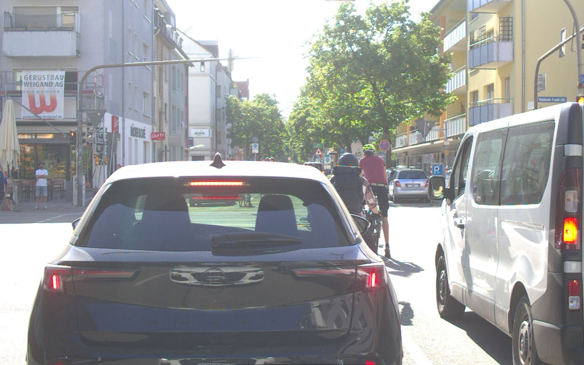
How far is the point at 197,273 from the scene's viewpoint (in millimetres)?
4538

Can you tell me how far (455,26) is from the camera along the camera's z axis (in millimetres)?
70728

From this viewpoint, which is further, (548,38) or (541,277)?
(548,38)

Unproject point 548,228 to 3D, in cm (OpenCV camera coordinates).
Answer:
(164, 32, 662)

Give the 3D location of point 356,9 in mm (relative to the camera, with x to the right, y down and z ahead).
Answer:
(3546, -9067, 56154)

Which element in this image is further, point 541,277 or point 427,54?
point 427,54

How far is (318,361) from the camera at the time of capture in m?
4.51

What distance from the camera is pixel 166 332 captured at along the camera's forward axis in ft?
14.8

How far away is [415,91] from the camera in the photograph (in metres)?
56.1

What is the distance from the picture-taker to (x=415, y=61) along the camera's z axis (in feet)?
172

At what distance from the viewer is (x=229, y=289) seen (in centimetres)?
453

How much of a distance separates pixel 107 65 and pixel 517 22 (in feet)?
68.1

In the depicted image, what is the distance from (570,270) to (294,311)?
2286 millimetres

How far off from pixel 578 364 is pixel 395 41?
171ft

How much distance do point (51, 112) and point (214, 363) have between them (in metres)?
41.3

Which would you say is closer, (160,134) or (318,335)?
(318,335)

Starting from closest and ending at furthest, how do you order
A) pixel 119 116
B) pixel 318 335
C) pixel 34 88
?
pixel 318 335 < pixel 34 88 < pixel 119 116

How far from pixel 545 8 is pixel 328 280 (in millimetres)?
44295

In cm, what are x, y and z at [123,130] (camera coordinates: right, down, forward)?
(-778, -226, 4881)

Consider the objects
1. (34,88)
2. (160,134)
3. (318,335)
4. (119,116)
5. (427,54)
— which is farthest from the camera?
(160,134)

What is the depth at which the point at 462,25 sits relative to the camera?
6812 centimetres

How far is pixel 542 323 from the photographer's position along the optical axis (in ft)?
22.0

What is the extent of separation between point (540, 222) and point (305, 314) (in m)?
2.60
